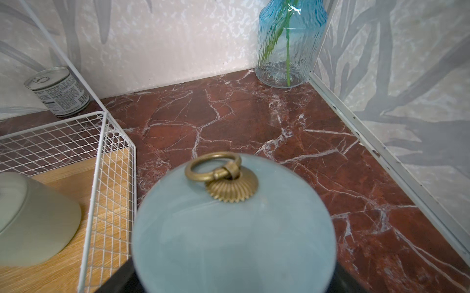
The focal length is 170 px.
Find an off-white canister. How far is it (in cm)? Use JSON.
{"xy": [40, 216], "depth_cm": 16.5}
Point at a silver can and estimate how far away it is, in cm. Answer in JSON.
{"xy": [54, 84], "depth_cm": 30.6}
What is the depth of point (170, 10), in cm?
32.5
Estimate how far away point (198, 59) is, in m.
0.404
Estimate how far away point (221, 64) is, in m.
0.426
